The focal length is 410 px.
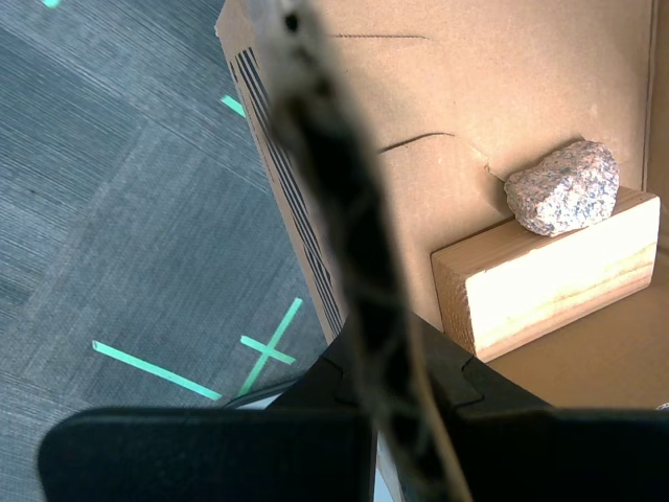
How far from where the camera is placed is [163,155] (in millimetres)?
245

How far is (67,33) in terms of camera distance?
0.21 metres

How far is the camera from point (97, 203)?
0.24 metres

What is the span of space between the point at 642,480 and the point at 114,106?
0.27 metres

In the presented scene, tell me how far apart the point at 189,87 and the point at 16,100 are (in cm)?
8.7

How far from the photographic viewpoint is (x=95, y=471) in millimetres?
35

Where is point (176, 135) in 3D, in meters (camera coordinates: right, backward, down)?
(-0.099, -0.243, -0.072)

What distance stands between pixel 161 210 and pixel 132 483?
24.2 centimetres

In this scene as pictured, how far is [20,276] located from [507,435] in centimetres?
28.1

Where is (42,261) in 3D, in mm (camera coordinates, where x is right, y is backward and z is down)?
(-176, -238, 4)

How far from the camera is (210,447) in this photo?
3.4 centimetres

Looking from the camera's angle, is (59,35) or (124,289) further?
(124,289)

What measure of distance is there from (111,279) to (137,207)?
0.158 ft

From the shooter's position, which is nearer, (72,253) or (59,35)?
(59,35)

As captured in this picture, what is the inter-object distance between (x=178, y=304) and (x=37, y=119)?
13.0 cm

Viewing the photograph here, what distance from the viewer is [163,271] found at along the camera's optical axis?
26.2cm

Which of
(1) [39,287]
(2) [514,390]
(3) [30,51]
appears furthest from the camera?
(1) [39,287]

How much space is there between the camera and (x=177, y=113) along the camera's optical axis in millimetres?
238

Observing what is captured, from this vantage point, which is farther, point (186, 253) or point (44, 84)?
point (186, 253)

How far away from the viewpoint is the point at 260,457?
3.5cm

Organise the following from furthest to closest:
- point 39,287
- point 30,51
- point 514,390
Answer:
1. point 39,287
2. point 30,51
3. point 514,390

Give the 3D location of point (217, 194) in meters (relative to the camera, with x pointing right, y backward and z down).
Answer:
(-0.078, -0.258, -0.039)

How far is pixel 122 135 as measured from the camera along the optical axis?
0.772 feet
